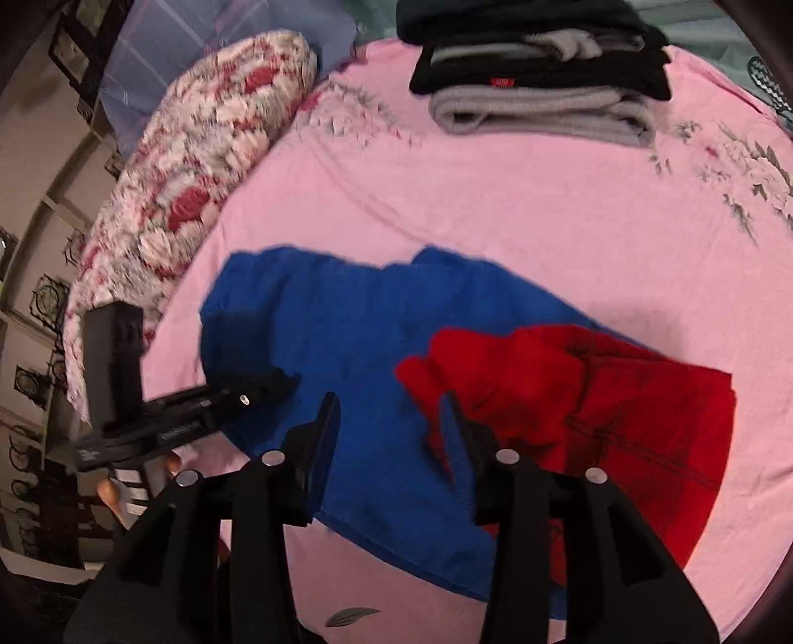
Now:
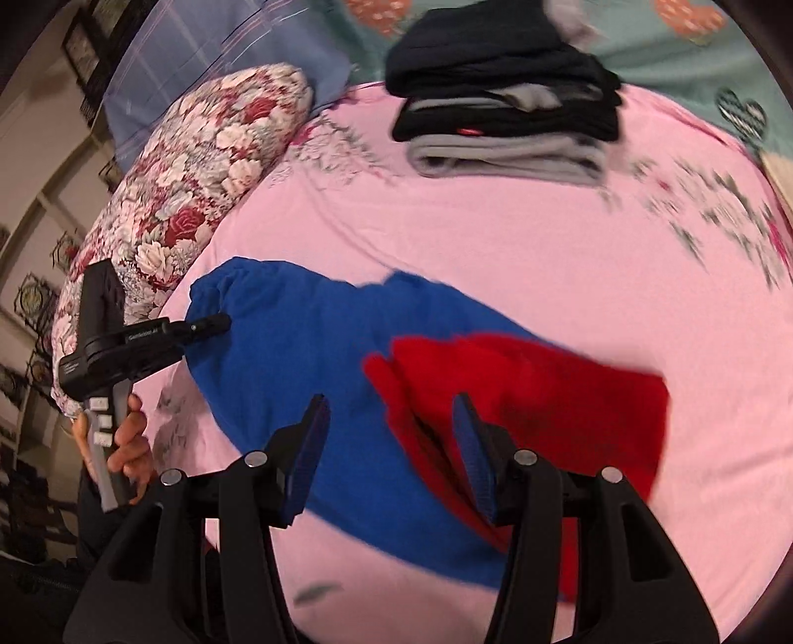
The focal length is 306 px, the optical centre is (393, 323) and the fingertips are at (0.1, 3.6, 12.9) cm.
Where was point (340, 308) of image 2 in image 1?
[364, 296]
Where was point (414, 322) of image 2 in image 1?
[452, 310]
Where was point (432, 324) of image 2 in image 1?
[475, 311]
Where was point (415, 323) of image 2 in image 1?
[454, 310]
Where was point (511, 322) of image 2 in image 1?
[565, 305]
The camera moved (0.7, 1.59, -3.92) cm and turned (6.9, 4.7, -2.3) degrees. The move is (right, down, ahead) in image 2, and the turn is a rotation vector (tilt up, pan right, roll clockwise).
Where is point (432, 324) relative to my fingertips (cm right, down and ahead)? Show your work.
Match in image 1: (475, 311)
Lens distortion: small
With the camera's turn undone = (475, 311) rotated by (-6.9, -4.7, 2.3) degrees = (448, 351)
Disparity in y = 351 - 324 = 27 px
Pixels from centre = 351 - 323 = 28 px
Depth = (focal length * move down - pixels from centre * move ahead) / disparity = (306 * 1.59 - 28 * (-3.92)) / 27 = (486.54 - (-109.76)) / 27 = 596.3 / 27 = 22.1 cm
Right of the camera = (x - centre x) * depth / focal length = (432 - 393) * 22.1 / 306 = 2.8 cm
Down from the camera = (y - centre y) * depth / focal length = (324 - 323) * 22.1 / 306 = 0.1 cm
Offset = (right, down, depth) - fingertips = (2.8, 0.1, 22.1) - (0.1, 3.6, 12.9) = (2.7, -3.5, 9.2) cm
Between the fingers? no
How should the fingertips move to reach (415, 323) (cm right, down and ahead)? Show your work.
Match in image 1: (454, 310)
Lens distortion: small
With the camera's turn undone = (454, 310) rotated by (-6.9, -4.7, 2.3) degrees = (428, 349)
Disparity in y = 349 - 323 = 26 px
Pixels from centre = 349 - 323 = 26 px
Depth = (focal length * move down - pixels from centre * move ahead) / disparity = (306 * 1.59 - 26 * (-3.92)) / 26 = (486.54 - (-101.92)) / 26 = 588.46 / 26 = 22.6 cm
Right of the camera = (x - centre x) * depth / focal length = (415 - 393) * 22.6 / 306 = 1.6 cm
Down from the camera = (y - centre y) * depth / focal length = (323 - 323) * 22.6 / 306 = 0.0 cm
Offset = (right, down, depth) - fingertips = (1.6, 0.0, 22.6) - (0.1, 3.6, 12.9) = (1.5, -3.6, 9.7) cm
Between the fingers? no
